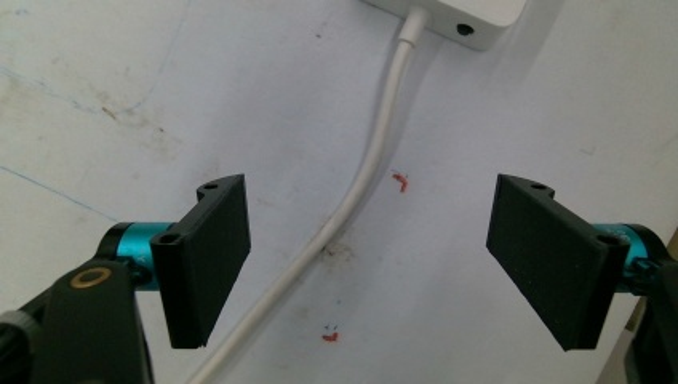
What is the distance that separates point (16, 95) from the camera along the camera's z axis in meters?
0.204

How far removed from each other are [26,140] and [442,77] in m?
0.245

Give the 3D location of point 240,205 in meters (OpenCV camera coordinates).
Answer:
(-0.030, 0.004, 0.107)

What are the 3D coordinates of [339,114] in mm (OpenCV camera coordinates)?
(1, -43, 193)

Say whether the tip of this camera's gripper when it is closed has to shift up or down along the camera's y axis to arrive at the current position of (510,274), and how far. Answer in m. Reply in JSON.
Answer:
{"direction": "down", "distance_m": 0.017}

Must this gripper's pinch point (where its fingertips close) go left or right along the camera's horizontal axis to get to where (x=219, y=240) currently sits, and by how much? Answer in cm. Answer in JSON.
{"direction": "left", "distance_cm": 4.0}

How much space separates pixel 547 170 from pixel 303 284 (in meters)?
0.149

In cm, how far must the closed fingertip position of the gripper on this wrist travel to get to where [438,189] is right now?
9.1

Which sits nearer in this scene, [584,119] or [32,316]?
[32,316]

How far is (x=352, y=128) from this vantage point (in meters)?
0.193

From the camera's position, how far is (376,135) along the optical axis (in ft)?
0.615

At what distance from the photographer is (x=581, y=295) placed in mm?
71

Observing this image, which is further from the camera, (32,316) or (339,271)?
(339,271)

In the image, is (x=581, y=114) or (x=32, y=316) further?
(x=581, y=114)

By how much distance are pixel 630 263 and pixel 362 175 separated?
0.128m

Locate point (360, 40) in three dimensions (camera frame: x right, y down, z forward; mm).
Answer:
(13, -84, 192)

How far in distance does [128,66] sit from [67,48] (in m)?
0.039

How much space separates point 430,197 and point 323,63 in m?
0.096

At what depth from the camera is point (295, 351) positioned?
0.196m

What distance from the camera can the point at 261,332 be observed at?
19.7 cm

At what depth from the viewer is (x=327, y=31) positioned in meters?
0.193

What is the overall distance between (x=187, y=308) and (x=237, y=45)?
16.6cm

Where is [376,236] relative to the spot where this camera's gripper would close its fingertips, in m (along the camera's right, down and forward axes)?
(0.011, 0.018, 0.081)

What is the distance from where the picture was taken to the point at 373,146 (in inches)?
7.40

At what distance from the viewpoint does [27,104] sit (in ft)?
0.669
